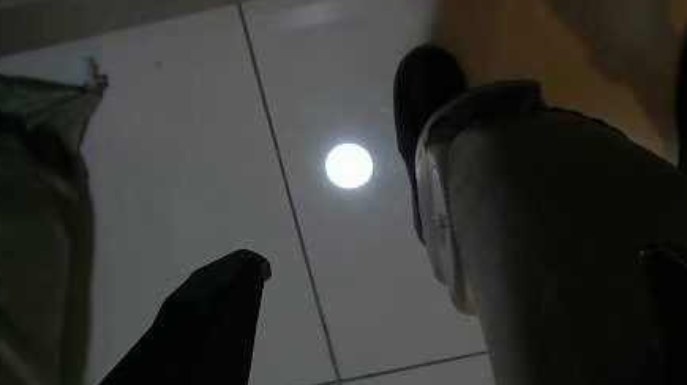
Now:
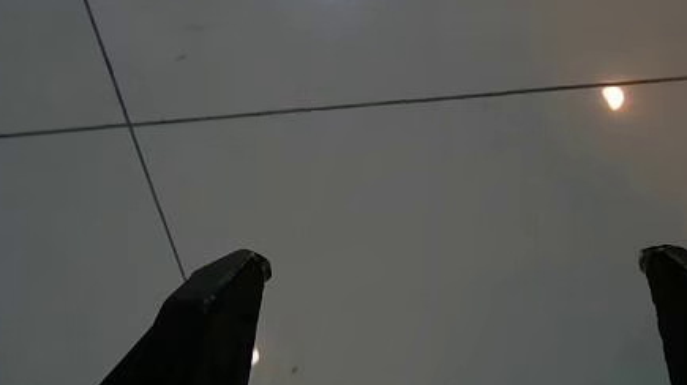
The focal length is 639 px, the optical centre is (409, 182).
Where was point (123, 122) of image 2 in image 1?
[336, 379]
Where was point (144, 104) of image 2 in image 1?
[357, 362]
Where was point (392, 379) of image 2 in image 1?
out of view
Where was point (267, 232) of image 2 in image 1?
out of view
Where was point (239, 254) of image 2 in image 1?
on the gripper
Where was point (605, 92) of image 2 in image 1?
out of view
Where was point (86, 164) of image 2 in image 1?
out of view
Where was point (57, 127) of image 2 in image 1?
out of view
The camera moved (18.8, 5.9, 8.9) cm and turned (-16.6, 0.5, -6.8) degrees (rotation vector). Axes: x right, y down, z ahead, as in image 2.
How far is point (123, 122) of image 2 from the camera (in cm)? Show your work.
Match in image 1: (336, 379)
Lens distortion: small
With the camera's turn undone = (336, 379) rotated by (16.6, -0.5, 6.8) degrees = (322, 179)
Shift in x = 322 - 123 = 199 px
Pixels from centre = 322 - 409 = -87 px
Depth = (focal length × move right - pixels from centre × move ahead) / shift = (639 × 18.8 - (-87) × 8.9) / 199 = (12013.2 - (-774.3)) / 199 = 12787.5 / 199 = 64.3 cm
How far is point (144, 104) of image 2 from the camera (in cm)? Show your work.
Match in image 1: (357, 362)
Lens distortion: small
With the camera's turn undone = (357, 362) rotated by (16.6, -0.5, 6.8) degrees = (344, 165)
Shift in x = 344 - 144 = 200 px
Pixels from centre = 344 - 409 = -65 px
Depth = (focal length × move right - pixels from centre × move ahead) / shift = (639 × 18.8 - (-65) × 8.9) / 200 = (12013.2 - (-578.5)) / 200 = 12591.7 / 200 = 63.0 cm
